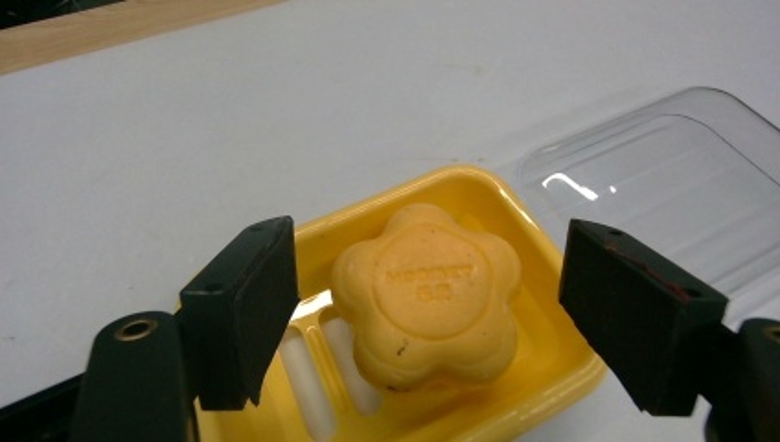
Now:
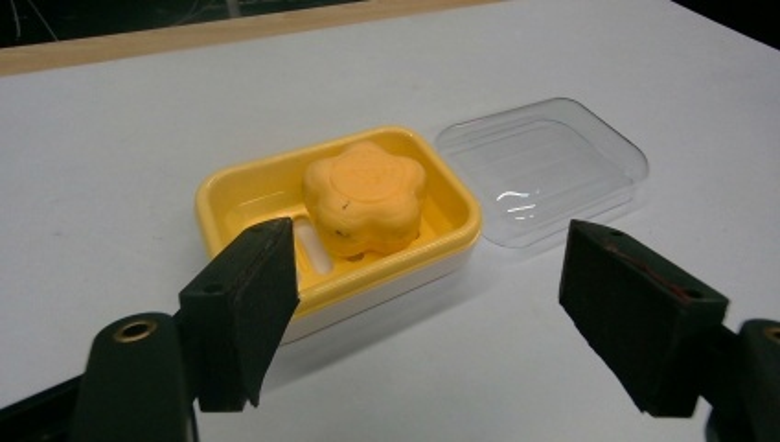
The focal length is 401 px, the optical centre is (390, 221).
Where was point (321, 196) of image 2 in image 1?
[360, 318]
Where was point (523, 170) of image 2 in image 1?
[642, 203]
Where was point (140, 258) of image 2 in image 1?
hidden
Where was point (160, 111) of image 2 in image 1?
[143, 130]
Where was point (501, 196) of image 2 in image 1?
hidden
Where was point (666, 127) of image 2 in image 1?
out of view
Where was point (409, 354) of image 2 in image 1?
out of view
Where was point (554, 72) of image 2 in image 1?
[673, 32]
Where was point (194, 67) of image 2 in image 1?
[184, 58]
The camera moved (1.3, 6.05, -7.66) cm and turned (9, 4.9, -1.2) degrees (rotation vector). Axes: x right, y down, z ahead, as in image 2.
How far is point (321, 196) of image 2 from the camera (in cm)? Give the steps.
Same point in image 1: (360, 318)
Lens distortion: small
With the camera's turn undone = (360, 318) rotated by (-9, -4.9, 1.2) degrees = (320, 388)
Disparity in y = 388 - 196 = 192 px
Pixels from centre = 388 - 221 = 167 px
Depth = (focal length · move down - pixels from centre · move ahead) / disparity = (401 · 6.05 - 167 · (-7.66)) / 192 = (2426.05 - (-1279.22)) / 192 = 3705.27 / 192 = 19.3 cm
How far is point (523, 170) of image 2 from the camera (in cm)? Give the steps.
Same point in image 1: (642, 203)
Lens distortion: small
With the camera's turn undone = (642, 203) rotated by (-9, -4.9, 1.2) degrees = (597, 270)
Disparity in y = 270 - 170 = 100 px
Pixels from centre = 270 - 221 = 49 px
Depth = (focal length · move down - pixels from centre · move ahead) / disparity = (401 · 6.05 - 49 · (-7.66)) / 100 = (2426.05 - (-375.34)) / 100 = 2801.39 / 100 = 28.0 cm
